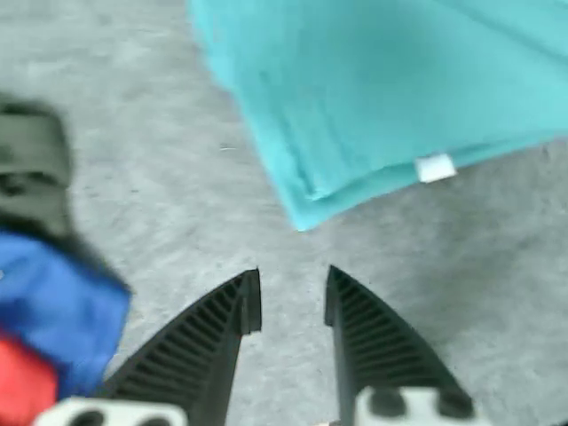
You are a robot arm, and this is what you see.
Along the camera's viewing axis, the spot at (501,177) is 8.5 inches out.
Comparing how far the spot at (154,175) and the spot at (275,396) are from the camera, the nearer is the spot at (154,175).
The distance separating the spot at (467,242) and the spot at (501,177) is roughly 1.6 inches.
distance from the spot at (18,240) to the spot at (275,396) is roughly 6.9 inches
